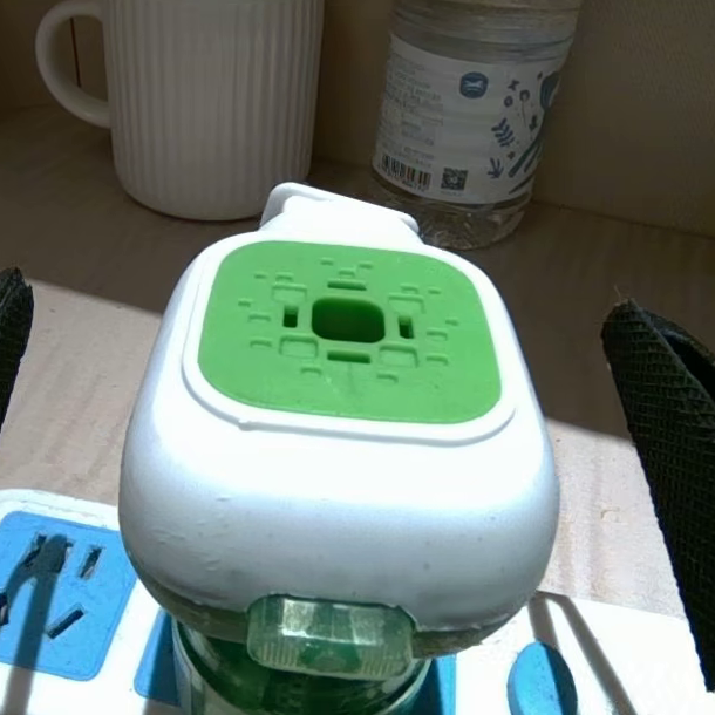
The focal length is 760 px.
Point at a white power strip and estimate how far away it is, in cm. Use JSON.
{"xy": [63, 671], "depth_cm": 13.5}
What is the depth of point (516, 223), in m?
0.323
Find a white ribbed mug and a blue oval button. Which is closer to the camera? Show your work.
White ribbed mug: at (204, 8), depth ≈ 27.2 cm
Blue oval button: at (543, 690), depth ≈ 13.4 cm
Comparison: 13.4 < 27.2
Closer: blue oval button
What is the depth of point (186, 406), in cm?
8.0
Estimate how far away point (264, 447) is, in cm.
7.5
